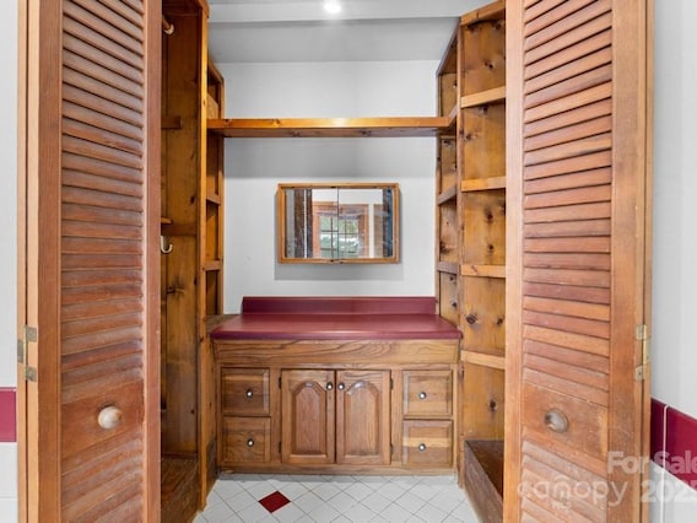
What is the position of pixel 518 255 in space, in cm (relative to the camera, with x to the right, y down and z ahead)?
(42, -1, 89)

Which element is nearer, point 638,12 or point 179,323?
point 638,12

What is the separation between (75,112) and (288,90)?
182 centimetres

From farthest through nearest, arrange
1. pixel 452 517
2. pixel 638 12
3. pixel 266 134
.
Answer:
pixel 266 134 > pixel 452 517 > pixel 638 12

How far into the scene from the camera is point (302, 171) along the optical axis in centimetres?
235

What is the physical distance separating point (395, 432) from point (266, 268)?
4.14 feet

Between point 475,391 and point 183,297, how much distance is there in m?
1.54

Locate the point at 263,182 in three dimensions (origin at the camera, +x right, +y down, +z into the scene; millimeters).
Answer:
(-564, -522, 2344)

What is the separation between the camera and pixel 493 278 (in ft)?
6.06

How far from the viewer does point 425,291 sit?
237cm

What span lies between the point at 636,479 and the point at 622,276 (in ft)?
1.32

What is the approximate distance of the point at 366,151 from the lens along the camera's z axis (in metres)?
2.34

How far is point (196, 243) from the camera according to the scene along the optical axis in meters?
1.70

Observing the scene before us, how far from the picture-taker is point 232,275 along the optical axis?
2.37 metres

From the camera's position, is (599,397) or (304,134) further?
(304,134)

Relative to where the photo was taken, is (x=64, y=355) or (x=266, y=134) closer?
(x=64, y=355)

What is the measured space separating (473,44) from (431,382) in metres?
1.77

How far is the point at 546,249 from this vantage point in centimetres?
84

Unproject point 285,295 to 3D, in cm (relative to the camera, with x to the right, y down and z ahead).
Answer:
(-42, 22, 236)

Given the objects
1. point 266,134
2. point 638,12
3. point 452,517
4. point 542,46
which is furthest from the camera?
point 266,134

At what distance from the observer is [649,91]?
71cm

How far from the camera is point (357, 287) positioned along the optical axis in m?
2.37

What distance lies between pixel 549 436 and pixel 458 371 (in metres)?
1.06
